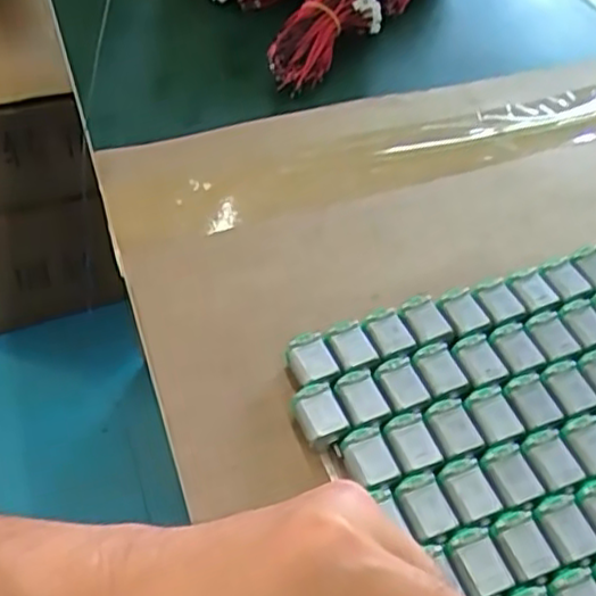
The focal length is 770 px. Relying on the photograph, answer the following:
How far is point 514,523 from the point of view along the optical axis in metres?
0.30

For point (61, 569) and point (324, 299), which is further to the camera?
point (324, 299)

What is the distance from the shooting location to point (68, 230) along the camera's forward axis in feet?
3.72

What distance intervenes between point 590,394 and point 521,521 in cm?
7.3

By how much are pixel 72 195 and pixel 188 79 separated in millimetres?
613

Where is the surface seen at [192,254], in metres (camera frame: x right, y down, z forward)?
(-0.056, -0.023, 0.408)

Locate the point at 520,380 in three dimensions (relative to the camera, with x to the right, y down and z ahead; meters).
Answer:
(0.099, 0.037, 0.344)

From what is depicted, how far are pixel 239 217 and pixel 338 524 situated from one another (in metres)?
0.24

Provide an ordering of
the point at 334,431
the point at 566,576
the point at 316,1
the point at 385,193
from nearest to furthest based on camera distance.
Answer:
1. the point at 566,576
2. the point at 334,431
3. the point at 385,193
4. the point at 316,1

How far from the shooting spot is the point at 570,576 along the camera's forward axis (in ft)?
0.94

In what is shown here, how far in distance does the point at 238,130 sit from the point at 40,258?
30.41 inches

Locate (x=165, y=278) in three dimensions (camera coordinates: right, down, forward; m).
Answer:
(-0.068, -0.010, 0.395)

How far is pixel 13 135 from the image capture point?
1.01 m

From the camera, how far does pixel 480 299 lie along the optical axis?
14.84 inches

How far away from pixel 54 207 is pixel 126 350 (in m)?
0.29

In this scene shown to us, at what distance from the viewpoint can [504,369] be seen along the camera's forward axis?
1.142 feet

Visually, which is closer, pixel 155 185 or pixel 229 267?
pixel 229 267

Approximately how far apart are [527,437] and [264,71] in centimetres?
30.4

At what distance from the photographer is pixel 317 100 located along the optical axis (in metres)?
0.50

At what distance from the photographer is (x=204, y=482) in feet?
1.09

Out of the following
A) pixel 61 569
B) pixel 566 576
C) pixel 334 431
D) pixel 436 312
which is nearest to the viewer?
pixel 61 569

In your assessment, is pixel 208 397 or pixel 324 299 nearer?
pixel 208 397

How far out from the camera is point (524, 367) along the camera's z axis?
34.9cm
